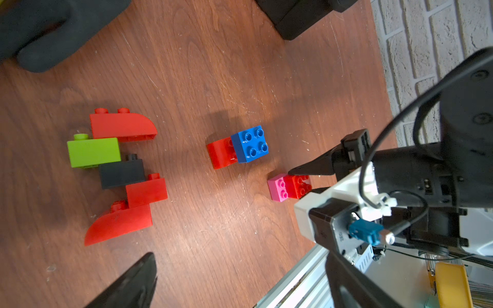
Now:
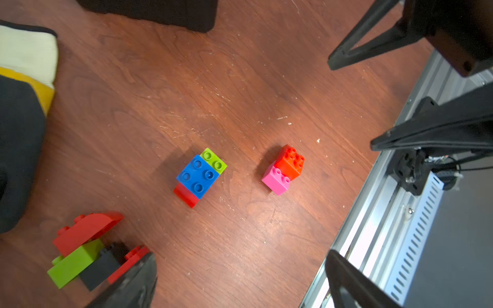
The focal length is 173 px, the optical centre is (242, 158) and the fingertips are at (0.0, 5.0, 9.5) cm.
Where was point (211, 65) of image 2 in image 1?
[277, 66]
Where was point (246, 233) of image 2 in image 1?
[245, 217]
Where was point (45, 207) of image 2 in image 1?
[79, 76]
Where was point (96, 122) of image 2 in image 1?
[170, 37]
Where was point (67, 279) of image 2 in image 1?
[85, 162]
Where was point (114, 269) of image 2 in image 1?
[136, 180]
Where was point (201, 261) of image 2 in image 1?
[201, 220]
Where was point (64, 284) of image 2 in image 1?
[80, 165]
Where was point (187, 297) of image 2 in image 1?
[173, 248]
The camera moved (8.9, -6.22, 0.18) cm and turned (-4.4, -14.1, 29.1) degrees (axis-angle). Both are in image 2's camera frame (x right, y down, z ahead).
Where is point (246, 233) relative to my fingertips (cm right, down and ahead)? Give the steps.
Same point in image 1: (245, 217)
Lens distortion: small
Corrected for the turn = (245, 217) rotated by (4.4, 14.1, -29.1) degrees = (313, 186)
Shift in x = 313 - 246 = 67 px
Pixels from centre = 313 - 242 = 71 px
Depth = (focal length × move right - pixels from centre × move ahead) / shift = (173 × 8.9 - 71 × 0.18) / 67 = (1539.7 - 12.78) / 67 = 1526.92 / 67 = 22.8 cm
Right of the camera ≈ 0.5 cm
Down from the camera ≈ 9.3 cm
From the fingertips = (right, down, depth) - fingertips = (0.5, 9.3, 22.8) - (0.0, 5.0, 9.5) = (0.5, 4.3, 13.3) cm
Would the fingertips close on that exact spot? no
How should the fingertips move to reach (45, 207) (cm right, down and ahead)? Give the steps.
Same point in image 1: (79, 76)
Lens distortion: small
Corrected for the turn = (79, 76) rotated by (4.4, 14.1, -29.1) degrees = (125, 143)
Shift in x = 125 - 45 = 80 px
Pixels from centre = 125 - 242 = -117 px
Depth = (focal length × move right - pixels from centre × move ahead) / shift = (173 × 8.9 - (-117) × 0.18) / 80 = (1539.7 - (-21.06)) / 80 = 1560.76 / 80 = 19.5 cm
Right of the camera ≈ -22.4 cm
Down from the camera ≈ 5.1 cm
From the fingertips = (right, down, depth) - fingertips = (-22.4, 5.1, 19.5) - (0.0, 5.0, 9.5) = (-22.4, 0.1, 10.0) cm
Would the fingertips close on that exact spot? no
